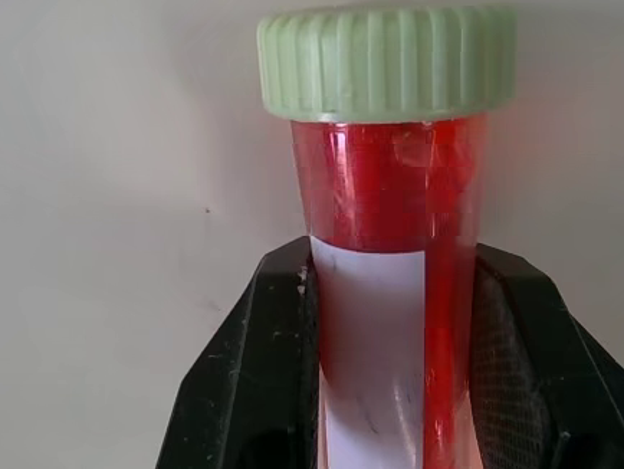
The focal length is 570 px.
1. Report the depth value at the spot at (486, 108). Measure in centimetres.
7.4 cm
2. How distant is the spot at (258, 357) from the spot at (250, 35) in centimetres?
4.9 cm
3. If I'm looking through this camera, how far away is the spot at (250, 35) in centimetres?
8.6 cm
4. Please give distance of the spot at (486, 108) from the spot at (396, 289). Measure in centimetres.
2.8 cm
5. From the camera, how far is the spot at (434, 89) in centimetres?
7.0 cm
6. Tell me if the spot at (377, 390) is beyond 5 cm from the camera.
Yes
7. Not the pixel distance, the real one: how far is the spot at (545, 341) from the spot at (377, 390) in centimetres?
2.8 cm
8. how far away is the spot at (545, 341) from the camera in this shot
Measure in centimetres.
6.9 cm
